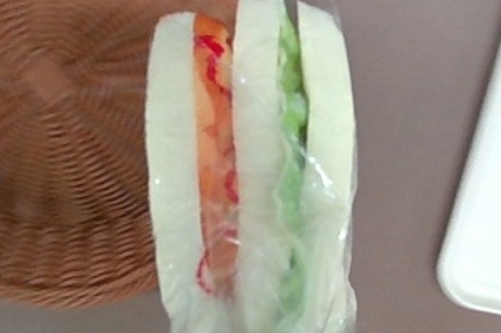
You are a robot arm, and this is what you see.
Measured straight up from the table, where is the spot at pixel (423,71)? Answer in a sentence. Relative to the table, the height of the spot at pixel (423,71) is 0 mm.
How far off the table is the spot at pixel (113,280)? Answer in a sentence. Measured up from the table, the spot at pixel (113,280) is at 50 mm.
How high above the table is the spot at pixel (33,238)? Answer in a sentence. Measured up from the table, the spot at pixel (33,238) is at 20 mm.
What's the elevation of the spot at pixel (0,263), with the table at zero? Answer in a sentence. The spot at pixel (0,263) is 39 mm above the table.
